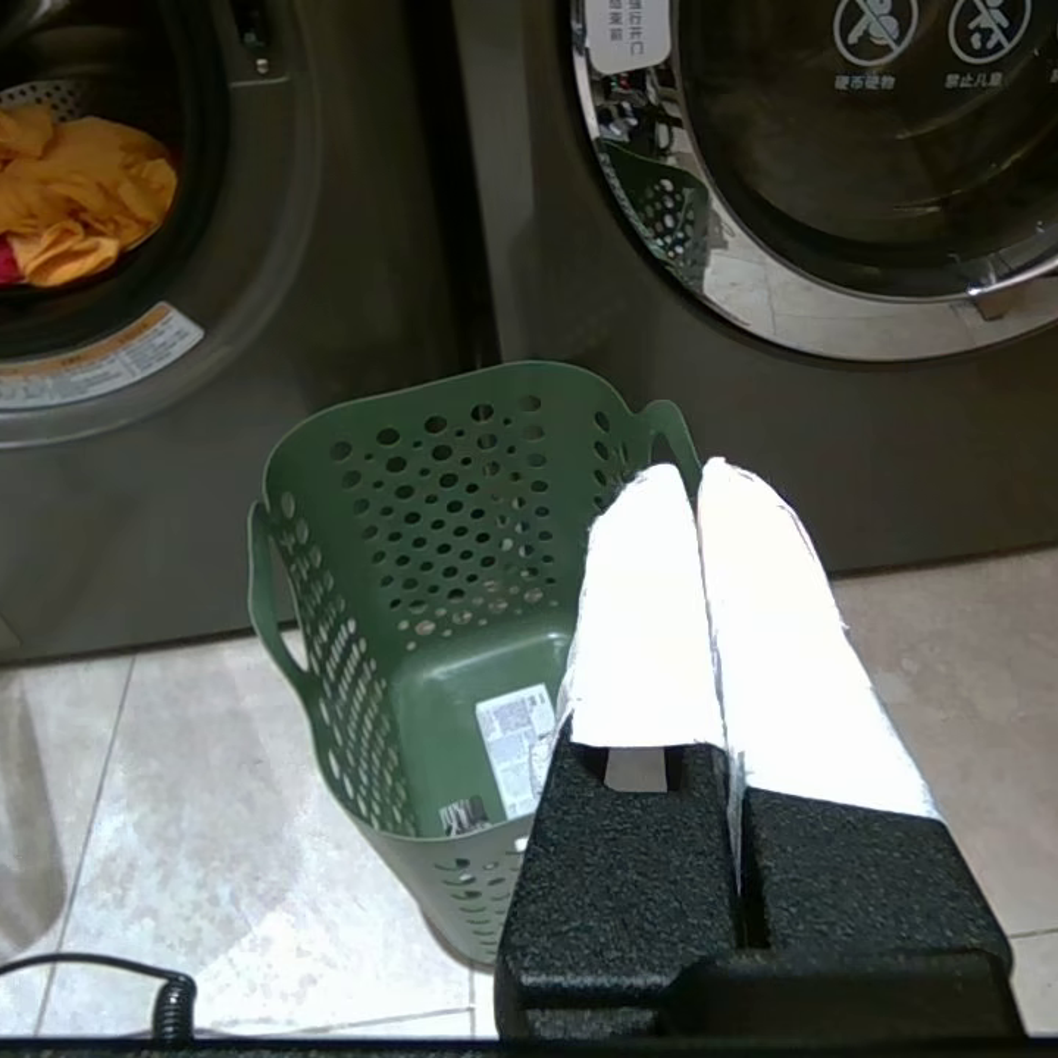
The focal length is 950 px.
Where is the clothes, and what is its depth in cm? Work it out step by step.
Location: (15, 191)
Opposite edges: (16, 284), (26, 105)
Span in the image = √((26 - 16)² + (284 - 105)²) = 179 px
Real span ≈ 15.5 cm
Distance = focal length · real span / span in the image = 950 · 15.5 / 179 = 82.3 cm
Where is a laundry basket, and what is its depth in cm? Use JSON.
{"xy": [407, 587], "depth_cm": 87.4}
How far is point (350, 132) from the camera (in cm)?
63.8
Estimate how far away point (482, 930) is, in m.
0.649
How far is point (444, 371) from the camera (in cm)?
80.1
